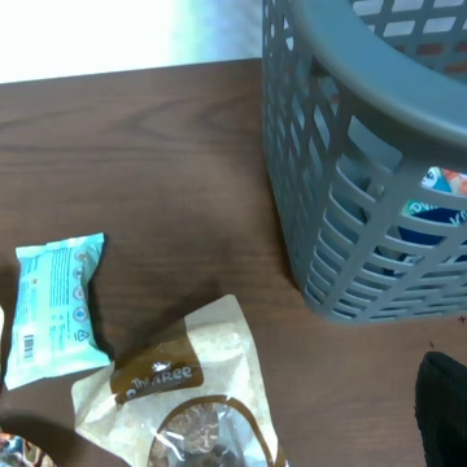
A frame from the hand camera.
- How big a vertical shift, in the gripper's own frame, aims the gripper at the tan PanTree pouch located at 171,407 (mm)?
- 166 millimetres down.
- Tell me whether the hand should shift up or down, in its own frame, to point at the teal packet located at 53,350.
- Down.
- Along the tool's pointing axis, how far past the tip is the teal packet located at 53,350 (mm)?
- About 190 millimetres.
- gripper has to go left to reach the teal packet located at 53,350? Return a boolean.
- True
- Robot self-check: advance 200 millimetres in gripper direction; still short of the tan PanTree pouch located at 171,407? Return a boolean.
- False
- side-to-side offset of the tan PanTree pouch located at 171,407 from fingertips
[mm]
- 5 millimetres left.
